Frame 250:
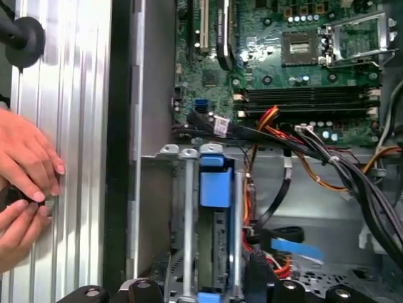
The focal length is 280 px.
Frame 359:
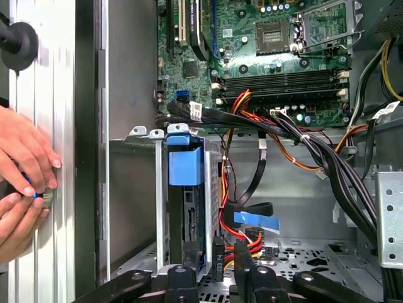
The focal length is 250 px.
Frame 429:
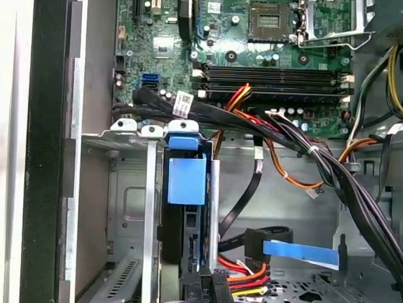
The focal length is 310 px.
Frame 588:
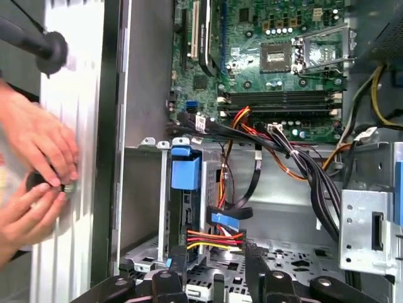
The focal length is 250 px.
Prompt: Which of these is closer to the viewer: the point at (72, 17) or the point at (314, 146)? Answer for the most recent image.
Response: point at (314, 146)

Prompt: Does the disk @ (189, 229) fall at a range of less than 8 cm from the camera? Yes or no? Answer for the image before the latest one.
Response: No

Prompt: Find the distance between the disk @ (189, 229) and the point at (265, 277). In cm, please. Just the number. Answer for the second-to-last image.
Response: 5.2

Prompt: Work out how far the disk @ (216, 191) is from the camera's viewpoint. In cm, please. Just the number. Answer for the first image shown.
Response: 21.8

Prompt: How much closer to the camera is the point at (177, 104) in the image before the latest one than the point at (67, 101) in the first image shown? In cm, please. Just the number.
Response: 18.6

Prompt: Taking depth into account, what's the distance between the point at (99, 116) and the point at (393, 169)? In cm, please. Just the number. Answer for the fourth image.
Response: 25.4

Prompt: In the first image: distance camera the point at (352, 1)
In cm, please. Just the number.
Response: 32.8

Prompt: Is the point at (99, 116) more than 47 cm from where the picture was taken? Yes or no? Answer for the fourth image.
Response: No

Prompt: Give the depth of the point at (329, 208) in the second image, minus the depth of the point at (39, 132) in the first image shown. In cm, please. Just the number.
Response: -11.7

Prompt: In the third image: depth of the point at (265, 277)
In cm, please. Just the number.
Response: 17.9

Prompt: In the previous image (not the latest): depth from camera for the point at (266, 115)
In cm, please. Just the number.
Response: 27.3

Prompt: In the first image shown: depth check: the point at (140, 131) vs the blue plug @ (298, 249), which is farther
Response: point at (140, 131)

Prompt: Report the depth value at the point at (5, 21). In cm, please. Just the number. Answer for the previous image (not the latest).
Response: 33.5

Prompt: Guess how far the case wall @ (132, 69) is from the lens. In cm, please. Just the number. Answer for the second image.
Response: 28.7

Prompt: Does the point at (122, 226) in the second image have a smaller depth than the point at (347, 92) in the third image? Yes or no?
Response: Yes

